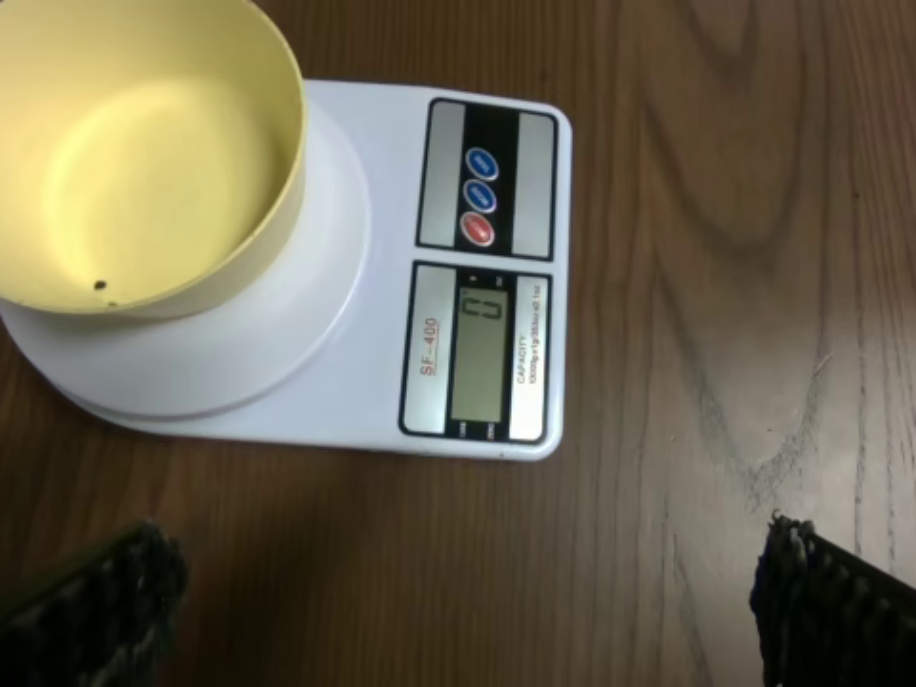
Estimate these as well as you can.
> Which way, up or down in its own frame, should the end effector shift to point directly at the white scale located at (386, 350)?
Down
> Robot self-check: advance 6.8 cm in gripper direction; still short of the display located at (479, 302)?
Yes
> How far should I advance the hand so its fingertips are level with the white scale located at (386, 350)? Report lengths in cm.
Approximately 14.0 cm
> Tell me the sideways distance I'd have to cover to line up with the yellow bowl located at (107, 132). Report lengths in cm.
13.6 cm to the left
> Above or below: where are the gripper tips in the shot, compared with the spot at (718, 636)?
Above
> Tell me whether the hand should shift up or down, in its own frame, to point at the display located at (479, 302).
Down
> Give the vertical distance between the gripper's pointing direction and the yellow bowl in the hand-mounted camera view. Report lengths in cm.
4.2 cm up
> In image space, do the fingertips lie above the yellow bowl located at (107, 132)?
No
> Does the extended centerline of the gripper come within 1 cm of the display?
No
